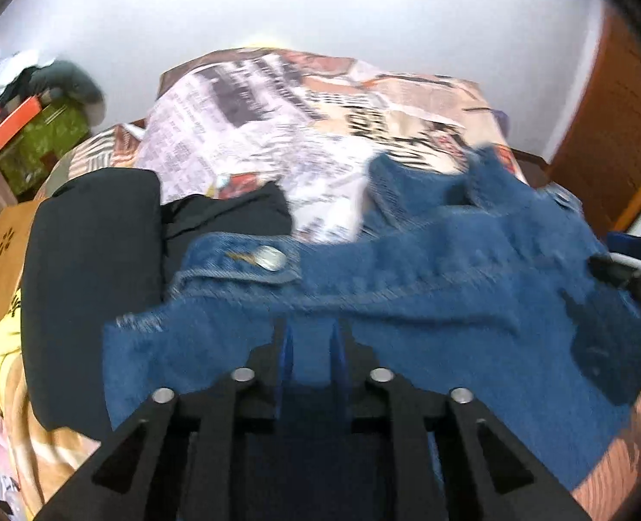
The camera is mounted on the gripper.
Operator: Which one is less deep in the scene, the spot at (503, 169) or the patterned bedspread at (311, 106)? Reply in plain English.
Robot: Looks like the spot at (503, 169).
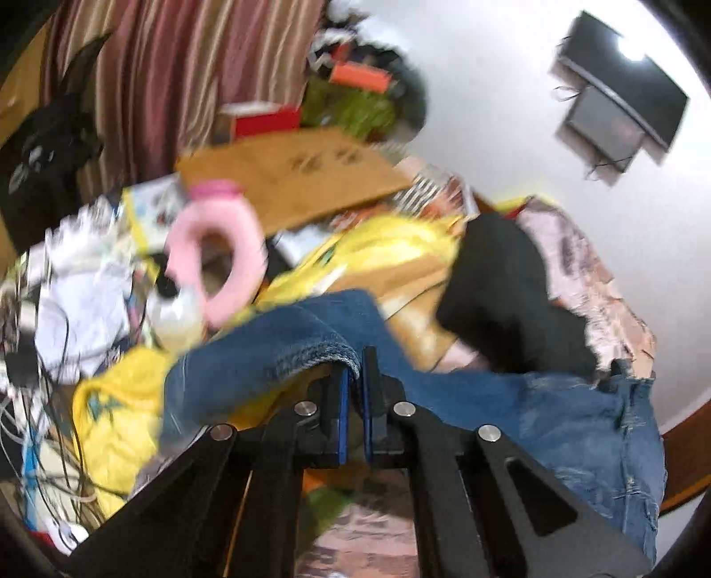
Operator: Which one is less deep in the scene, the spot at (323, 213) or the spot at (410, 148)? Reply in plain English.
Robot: Looks like the spot at (323, 213).
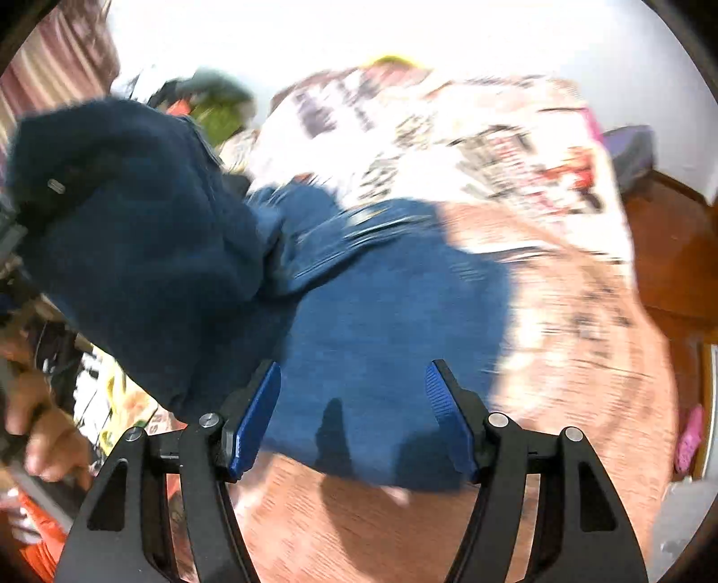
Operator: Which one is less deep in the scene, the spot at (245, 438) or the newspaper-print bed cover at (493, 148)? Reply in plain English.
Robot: Looks like the spot at (245, 438).
